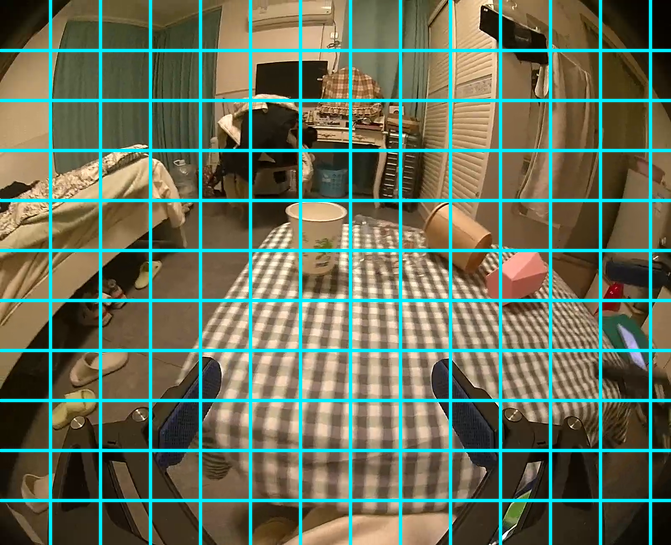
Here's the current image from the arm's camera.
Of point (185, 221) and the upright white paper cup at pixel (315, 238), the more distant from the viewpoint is point (185, 221).
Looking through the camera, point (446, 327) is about 25.4 centimeters away.
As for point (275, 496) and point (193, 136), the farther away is point (193, 136).
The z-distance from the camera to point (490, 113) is 78.3 centimeters.
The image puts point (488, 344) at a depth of 23.0 centimeters.
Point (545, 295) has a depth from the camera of 30.7 centimeters.
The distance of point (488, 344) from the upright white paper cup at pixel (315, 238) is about 22.6 centimeters.
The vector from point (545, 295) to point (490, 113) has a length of 100.2 centimeters.
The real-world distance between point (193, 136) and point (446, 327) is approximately 334.8 centimeters.
